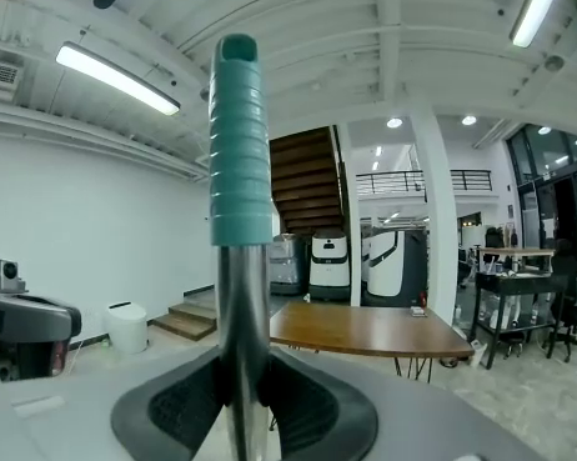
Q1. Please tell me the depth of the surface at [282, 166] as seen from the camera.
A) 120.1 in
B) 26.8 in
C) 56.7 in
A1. A

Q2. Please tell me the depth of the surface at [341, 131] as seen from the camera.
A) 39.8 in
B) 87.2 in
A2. B

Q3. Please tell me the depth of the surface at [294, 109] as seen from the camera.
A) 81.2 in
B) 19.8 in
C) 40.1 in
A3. A

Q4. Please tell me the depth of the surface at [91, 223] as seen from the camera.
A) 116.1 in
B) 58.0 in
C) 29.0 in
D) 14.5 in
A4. B

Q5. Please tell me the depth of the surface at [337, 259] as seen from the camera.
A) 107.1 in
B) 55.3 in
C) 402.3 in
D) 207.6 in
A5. A

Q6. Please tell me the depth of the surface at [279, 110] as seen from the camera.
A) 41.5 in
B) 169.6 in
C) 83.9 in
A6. C

